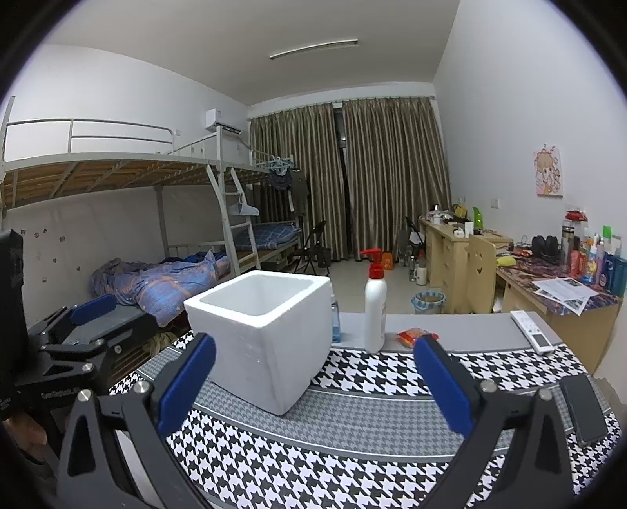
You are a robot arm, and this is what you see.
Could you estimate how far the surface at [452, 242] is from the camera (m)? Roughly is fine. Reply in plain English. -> From the lens, the surface at [452, 242] is about 1.7 m away.
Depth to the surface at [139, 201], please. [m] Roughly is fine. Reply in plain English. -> Measured from the camera, the surface at [139, 201] is 2.0 m away.
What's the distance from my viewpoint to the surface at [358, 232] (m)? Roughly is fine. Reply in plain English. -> The distance between the camera and the surface at [358, 232] comes out to 3.9 m.
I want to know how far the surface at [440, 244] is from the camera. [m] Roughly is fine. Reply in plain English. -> The image puts the surface at [440, 244] at a depth of 2.4 m.
